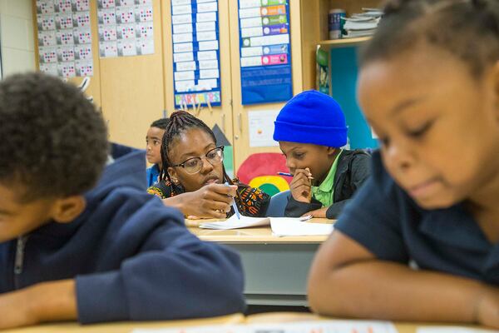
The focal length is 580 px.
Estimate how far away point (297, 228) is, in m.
1.935
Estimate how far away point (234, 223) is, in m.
2.094
